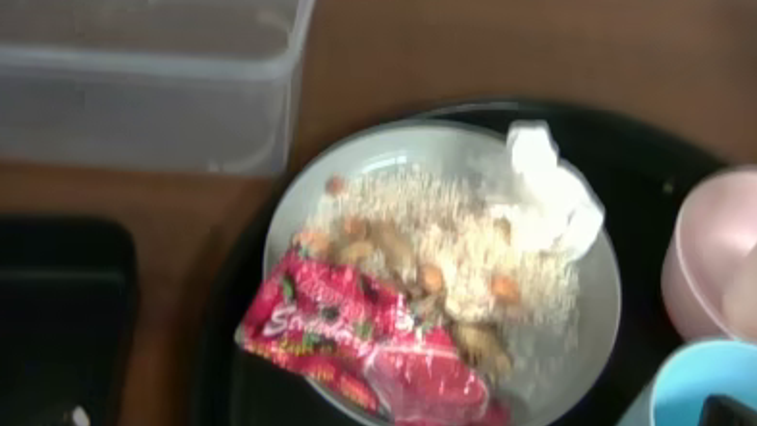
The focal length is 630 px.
### Estimate the distance between the camera and the white plate.
Approximately 38.1 centimeters.

### open gripper how much for the red wrapper?
Approximately 4.9 centimeters.

### The red wrapper, length end to end?
Approximately 12.6 centimeters.

